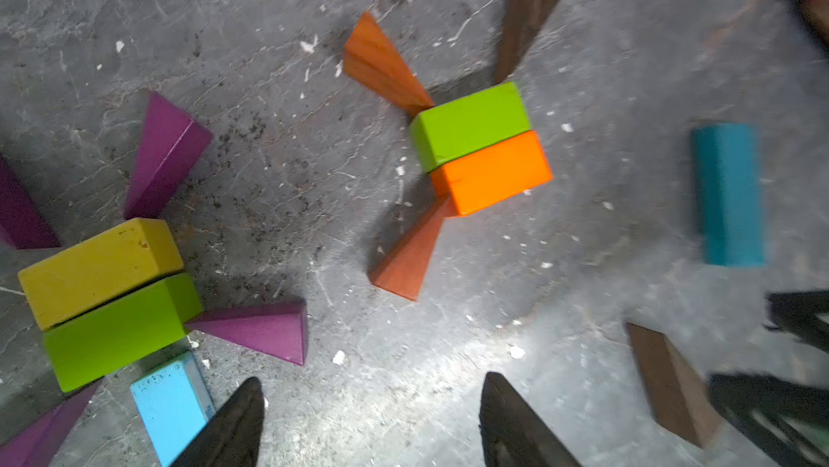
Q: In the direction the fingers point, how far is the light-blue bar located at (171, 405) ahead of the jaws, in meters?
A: 0.053 m
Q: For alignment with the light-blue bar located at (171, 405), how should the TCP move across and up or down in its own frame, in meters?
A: left by 0.105 m / down by 0.080 m
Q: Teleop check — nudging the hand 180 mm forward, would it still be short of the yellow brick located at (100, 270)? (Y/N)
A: N
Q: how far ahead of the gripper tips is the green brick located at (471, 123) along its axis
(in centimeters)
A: 12.8 cm
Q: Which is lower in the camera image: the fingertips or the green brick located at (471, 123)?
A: the fingertips
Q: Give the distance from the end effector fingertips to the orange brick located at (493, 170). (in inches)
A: 5.4 in
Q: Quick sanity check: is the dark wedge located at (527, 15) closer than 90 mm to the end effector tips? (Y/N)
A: N
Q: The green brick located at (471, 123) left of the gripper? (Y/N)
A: N
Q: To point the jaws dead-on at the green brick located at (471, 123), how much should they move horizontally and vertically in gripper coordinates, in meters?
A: right by 0.056 m / up by 0.041 m
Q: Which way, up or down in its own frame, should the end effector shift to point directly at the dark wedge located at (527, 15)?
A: up
